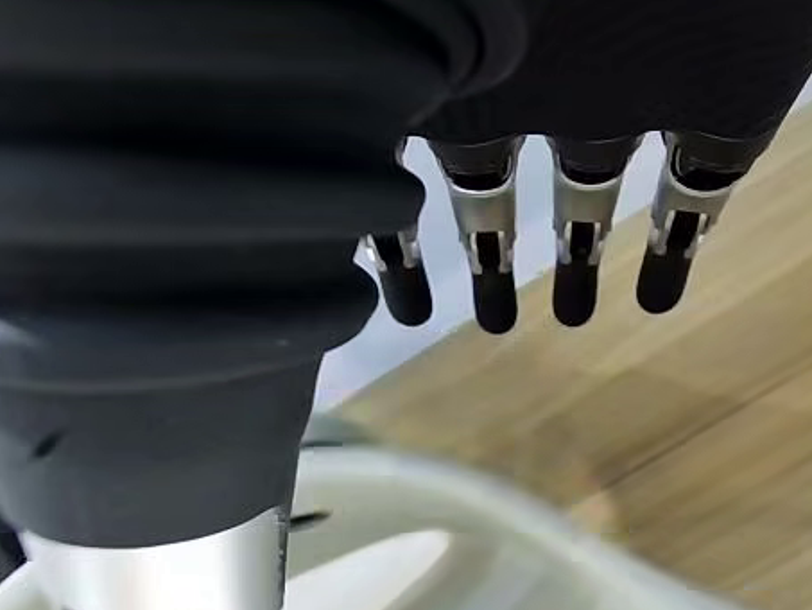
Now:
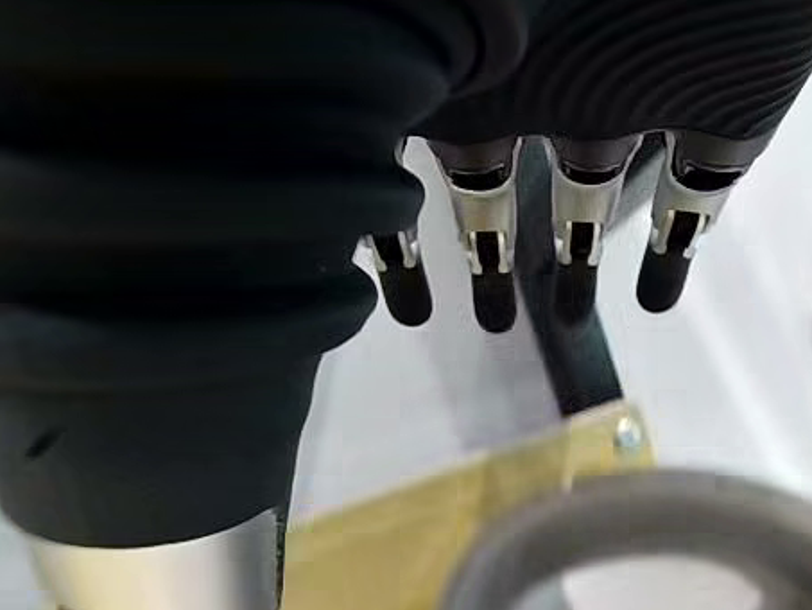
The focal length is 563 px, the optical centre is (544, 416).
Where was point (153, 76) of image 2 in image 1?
on the gripper
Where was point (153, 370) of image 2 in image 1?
on the gripper
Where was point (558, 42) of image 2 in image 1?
on the gripper
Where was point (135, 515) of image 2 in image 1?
on the gripper
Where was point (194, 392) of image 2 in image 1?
on the gripper
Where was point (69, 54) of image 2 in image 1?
on the gripper
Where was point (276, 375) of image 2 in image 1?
on the gripper
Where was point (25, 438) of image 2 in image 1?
on the gripper
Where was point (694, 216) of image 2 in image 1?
on the gripper
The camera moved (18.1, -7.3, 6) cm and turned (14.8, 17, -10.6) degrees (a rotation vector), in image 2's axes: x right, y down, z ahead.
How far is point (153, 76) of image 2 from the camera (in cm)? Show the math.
Same point in image 1: it moves with the camera, so can't triangulate
Estimated depth ~ 4.2 cm
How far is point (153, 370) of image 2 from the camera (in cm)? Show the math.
Same point in image 1: it moves with the camera, so can't triangulate
Estimated depth ~ 5.3 cm
